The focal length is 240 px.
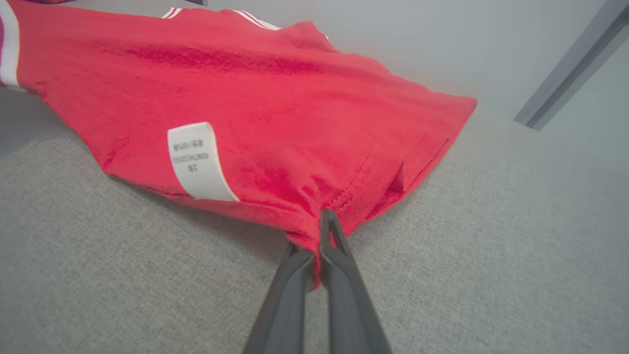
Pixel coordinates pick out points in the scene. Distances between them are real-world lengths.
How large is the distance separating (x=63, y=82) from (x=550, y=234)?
43.7cm

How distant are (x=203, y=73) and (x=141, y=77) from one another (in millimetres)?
57

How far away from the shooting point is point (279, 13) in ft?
2.24

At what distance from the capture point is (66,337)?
119mm

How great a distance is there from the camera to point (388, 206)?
0.17 m

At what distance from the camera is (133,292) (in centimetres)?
13.1

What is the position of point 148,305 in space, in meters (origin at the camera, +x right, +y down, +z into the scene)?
(-0.089, 0.058, 0.128)

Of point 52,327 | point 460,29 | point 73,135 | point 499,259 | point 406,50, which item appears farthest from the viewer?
point 406,50

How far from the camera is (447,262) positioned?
15.7 cm

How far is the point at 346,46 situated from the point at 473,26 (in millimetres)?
292

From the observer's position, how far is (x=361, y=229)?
16.3cm

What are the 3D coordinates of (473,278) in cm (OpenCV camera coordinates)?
(10.1, 5.2, 15.3)

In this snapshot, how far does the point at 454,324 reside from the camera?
0.444ft

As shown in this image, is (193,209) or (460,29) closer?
(193,209)

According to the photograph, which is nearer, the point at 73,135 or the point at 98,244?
the point at 98,244

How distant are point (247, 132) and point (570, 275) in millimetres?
266

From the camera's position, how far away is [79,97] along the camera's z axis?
0.670 ft
